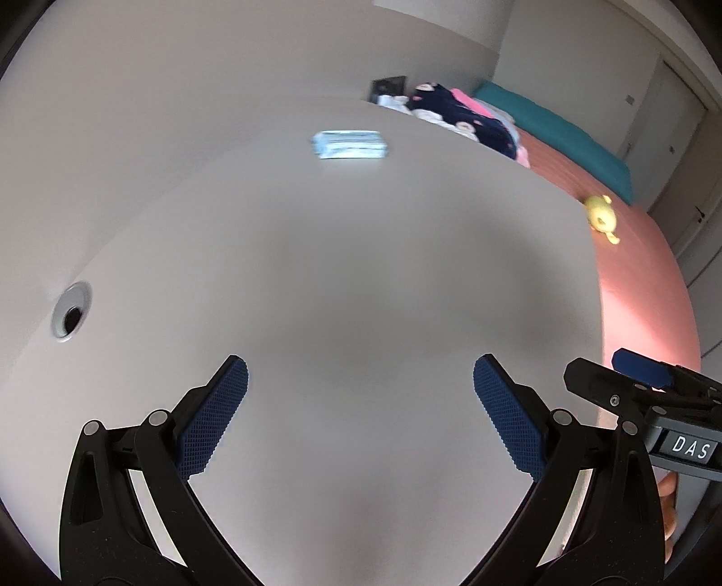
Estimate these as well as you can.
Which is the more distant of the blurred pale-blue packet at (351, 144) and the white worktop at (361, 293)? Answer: blurred pale-blue packet
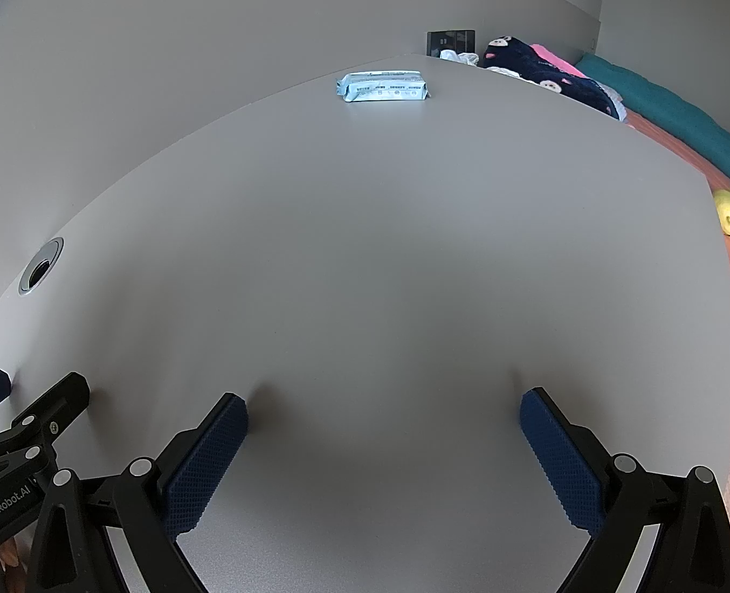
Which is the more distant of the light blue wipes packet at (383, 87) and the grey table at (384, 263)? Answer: light blue wipes packet
